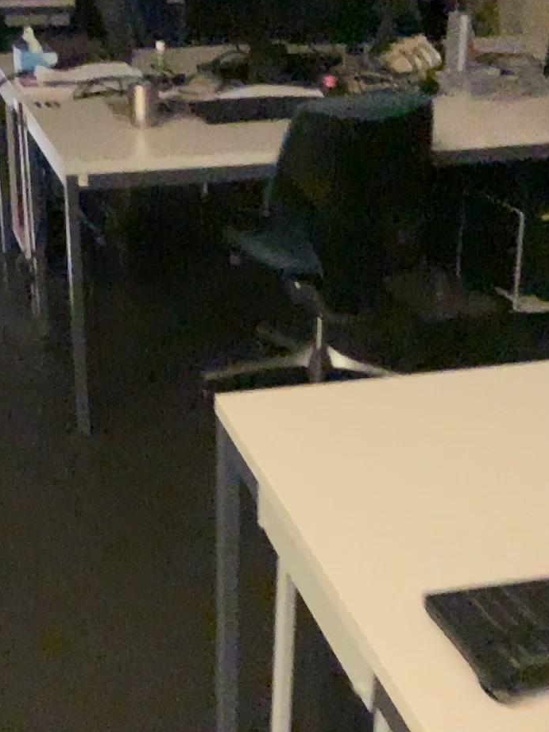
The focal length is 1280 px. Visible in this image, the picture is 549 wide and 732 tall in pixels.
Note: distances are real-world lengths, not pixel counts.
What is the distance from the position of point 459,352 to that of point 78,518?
140cm

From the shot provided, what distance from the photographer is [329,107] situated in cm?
324

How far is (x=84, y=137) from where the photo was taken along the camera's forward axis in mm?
3395

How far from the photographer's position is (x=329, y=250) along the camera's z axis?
3.26 metres

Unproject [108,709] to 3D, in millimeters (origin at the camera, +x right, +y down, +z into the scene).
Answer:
(-301, 624, 2285)

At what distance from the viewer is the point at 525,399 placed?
178 centimetres

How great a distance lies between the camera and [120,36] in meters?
4.80

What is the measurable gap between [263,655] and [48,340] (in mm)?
1718

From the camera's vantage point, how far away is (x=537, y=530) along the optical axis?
1447 mm

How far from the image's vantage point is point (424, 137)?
3.73 m

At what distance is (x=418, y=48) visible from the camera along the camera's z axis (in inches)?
161

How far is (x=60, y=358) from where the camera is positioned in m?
3.79

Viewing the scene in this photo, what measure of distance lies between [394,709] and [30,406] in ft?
8.23

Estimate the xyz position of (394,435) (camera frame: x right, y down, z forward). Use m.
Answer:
(0.16, 0.09, 1.67)

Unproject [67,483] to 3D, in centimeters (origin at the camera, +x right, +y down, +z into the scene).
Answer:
(-51, 29, 311)
